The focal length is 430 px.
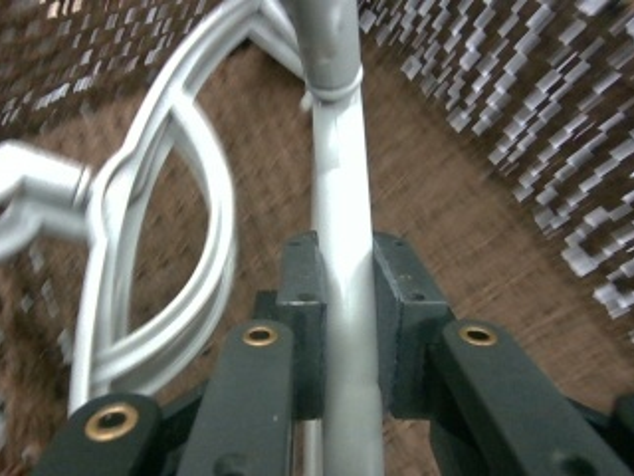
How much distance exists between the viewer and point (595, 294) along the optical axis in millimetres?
217

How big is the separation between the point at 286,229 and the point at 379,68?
0.13 m

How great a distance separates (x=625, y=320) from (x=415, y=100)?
0.16 meters

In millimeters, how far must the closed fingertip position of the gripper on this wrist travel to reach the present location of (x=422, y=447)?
115

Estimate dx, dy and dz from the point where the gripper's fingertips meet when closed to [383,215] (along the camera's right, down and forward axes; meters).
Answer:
(0.029, -0.020, 0.120)

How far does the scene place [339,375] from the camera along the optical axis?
0.294 ft

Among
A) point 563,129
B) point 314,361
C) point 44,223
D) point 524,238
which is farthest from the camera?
point 524,238

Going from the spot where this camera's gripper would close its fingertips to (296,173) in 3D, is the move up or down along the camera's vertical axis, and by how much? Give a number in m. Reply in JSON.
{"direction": "up", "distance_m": 0.044}

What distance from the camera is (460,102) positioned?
25.2 cm

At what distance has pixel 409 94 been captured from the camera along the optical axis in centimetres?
27.0

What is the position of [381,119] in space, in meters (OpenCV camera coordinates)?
(0.039, -0.071, 0.262)

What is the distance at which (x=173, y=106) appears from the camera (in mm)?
170

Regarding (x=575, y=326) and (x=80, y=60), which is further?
(x=80, y=60)

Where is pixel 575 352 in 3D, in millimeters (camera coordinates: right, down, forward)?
(122, 54, 204)

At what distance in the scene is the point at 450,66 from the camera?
246 mm

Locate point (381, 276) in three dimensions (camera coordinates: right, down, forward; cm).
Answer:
(1.3, 0.8, 9.1)

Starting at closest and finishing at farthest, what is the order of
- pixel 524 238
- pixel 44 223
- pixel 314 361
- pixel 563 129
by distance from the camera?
pixel 314 361 → pixel 44 223 → pixel 563 129 → pixel 524 238

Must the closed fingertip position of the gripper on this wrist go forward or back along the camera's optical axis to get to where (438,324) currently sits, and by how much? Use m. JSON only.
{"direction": "back", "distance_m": 0.036}

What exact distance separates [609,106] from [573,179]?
0.139 feet

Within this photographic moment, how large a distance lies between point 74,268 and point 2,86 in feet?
0.37

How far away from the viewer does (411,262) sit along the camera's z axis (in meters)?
0.09

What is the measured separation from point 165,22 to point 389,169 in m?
0.16

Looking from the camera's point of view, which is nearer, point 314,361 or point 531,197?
point 314,361

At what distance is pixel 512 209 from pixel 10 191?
227 millimetres

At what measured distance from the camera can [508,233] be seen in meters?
0.23

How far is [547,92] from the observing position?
0.20m
